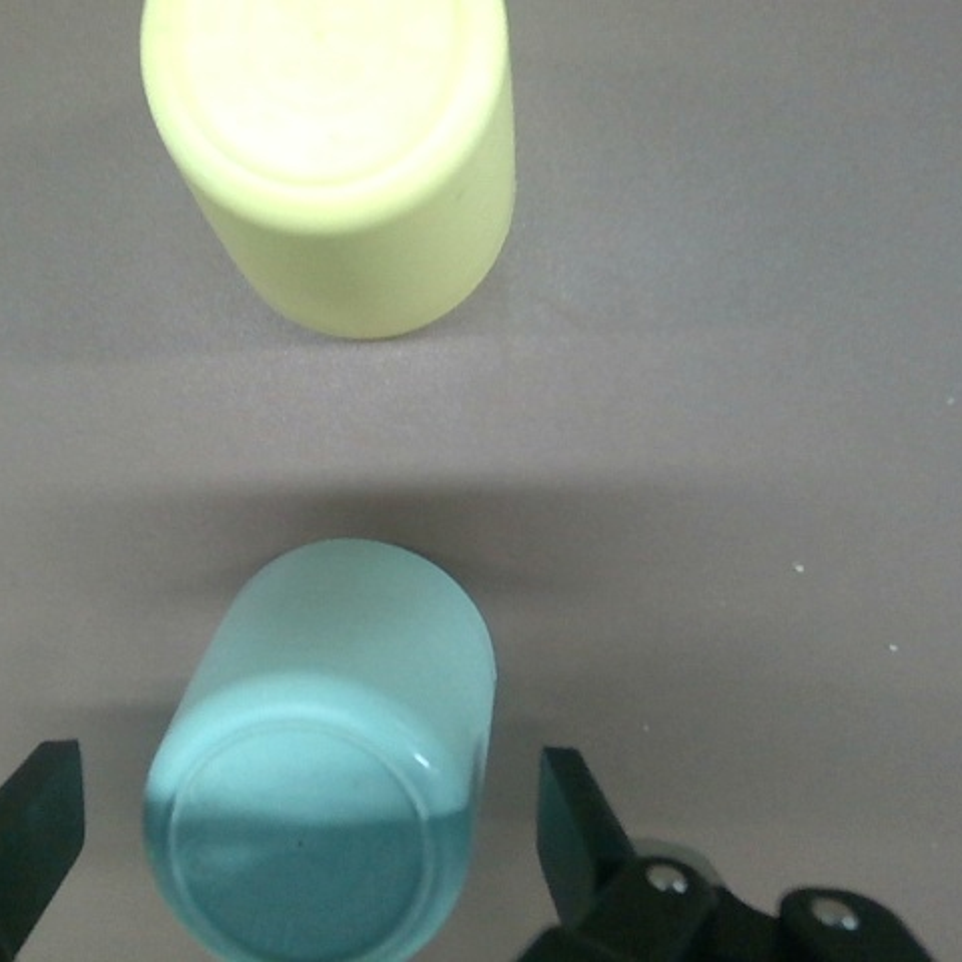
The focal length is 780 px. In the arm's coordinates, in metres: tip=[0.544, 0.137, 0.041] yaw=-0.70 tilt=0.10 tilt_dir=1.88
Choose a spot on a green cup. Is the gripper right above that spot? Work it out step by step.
Green cup: at (325, 764)
Spot straight below the gripper: (318, 766)
Error right in the image ~ 0.007 m
Error up in the image ~ 0.019 m
Image right, in the arm's axes = (cos(yaw), sin(yaw)) = (cos(-0.70), sin(-0.70)) = (0.765, -0.644)
Image up, in the arm's axes = (-sin(yaw), cos(yaw)) = (0.644, 0.765)
Move = error right * image right + error up * image up = 0.007 * (0.765, -0.644) + 0.019 * (0.644, 0.765) = (0.018, 0.010) m
New position = tip + move = (0.544, 0.137) + (0.018, 0.010) = (0.562, 0.147) m
Distance to move = sqrt(0.018**2 + 0.010**2) = 0.021 m
Lined up (within 0.02 m)? 0.021 >= 0.02, so no
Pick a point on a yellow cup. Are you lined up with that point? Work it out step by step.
Yellow cup: at (337, 161)
Spot straight below the gripper: (318, 766)
Error right in the image ~ 0.010 m
Error up in the image ~ 0.112 m
Image right, in the arm's axes = (cos(yaw), sin(yaw)) = (cos(-0.70), sin(-0.70)) = (0.765, -0.644)
Image up, in the arm's axes = (-sin(yaw), cos(yaw)) = (0.644, 0.765)
Move = error right * image right + error up * image up = 0.010 * (0.765, -0.644) + 0.112 * (0.644, 0.765) = (0.080, 0.079) m
New position = tip + move = (0.544, 0.137) + (0.080, 0.079) = (0.624, 0.216) m
Distance to move = sqrt(0.080**2 + 0.079**2) = 0.112 m
Lined up (within 0.02 m)? 0.112 >= 0.02, so no
